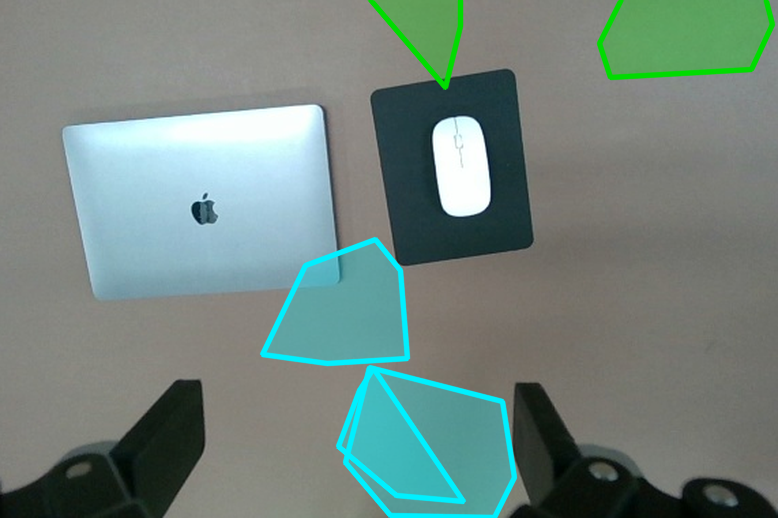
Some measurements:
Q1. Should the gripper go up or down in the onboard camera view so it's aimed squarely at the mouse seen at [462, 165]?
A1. Up.

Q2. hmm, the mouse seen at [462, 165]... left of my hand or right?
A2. Right.

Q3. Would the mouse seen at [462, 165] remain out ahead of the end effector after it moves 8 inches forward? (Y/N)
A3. Y.

